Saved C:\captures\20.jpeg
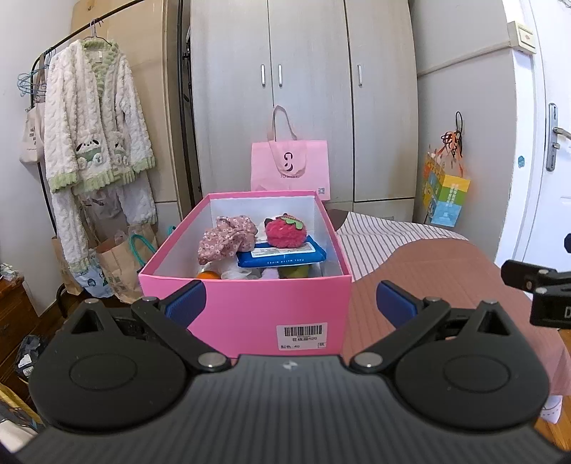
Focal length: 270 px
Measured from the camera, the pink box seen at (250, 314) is 24 centimeters away.
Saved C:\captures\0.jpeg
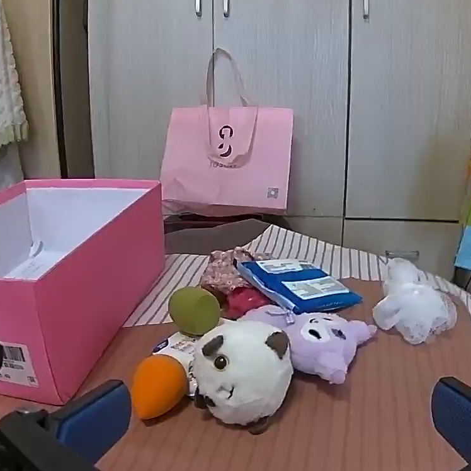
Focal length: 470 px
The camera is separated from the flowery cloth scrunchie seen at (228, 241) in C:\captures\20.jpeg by 33 centimeters.
